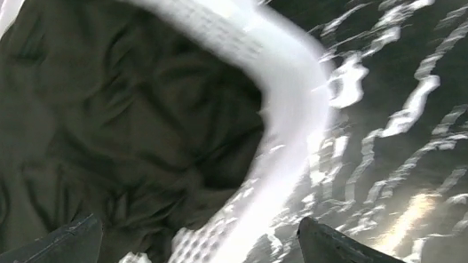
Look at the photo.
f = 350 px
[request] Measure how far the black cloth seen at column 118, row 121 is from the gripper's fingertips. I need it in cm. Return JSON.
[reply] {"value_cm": 12.2}
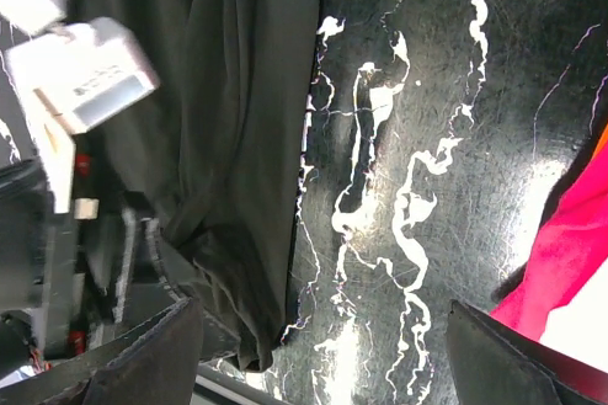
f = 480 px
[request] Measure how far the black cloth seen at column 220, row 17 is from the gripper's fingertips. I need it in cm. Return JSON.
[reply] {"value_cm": 20.0}
